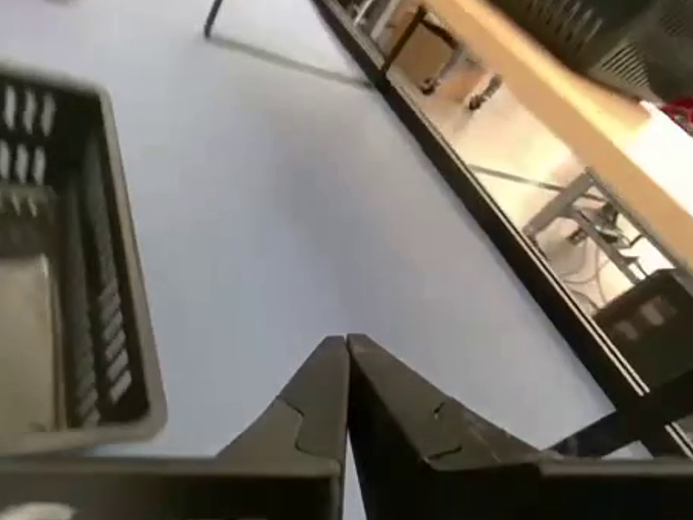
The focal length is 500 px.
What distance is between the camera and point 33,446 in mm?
122

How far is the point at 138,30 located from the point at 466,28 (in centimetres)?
26.3

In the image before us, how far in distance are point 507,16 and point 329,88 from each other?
235mm

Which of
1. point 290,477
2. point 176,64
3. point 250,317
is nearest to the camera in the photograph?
point 290,477

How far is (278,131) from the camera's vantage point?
37.0 centimetres

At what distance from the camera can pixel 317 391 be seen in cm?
7.5

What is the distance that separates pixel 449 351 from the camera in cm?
30.3

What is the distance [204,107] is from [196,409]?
22.5cm

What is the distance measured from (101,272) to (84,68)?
0.622 ft

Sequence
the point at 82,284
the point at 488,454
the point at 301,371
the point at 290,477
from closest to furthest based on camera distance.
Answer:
the point at 290,477 → the point at 488,454 → the point at 301,371 → the point at 82,284

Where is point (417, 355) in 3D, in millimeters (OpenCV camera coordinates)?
(39, 54, 285)

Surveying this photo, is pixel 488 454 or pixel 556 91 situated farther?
pixel 556 91

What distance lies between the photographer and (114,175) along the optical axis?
0.179 metres

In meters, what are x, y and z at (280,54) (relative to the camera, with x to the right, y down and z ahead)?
(-0.064, -0.194, 0.469)

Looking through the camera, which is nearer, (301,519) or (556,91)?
(301,519)

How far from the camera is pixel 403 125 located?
513 millimetres

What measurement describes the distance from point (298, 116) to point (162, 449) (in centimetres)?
29.7

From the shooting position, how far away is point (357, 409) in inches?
3.40

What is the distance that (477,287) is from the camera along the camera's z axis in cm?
37.0

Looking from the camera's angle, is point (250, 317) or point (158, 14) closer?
point (250, 317)

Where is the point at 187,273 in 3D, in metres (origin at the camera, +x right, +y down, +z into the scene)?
(-0.077, 0.007, 0.234)

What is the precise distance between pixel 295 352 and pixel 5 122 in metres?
0.160

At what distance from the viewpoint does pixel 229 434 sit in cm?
19.1
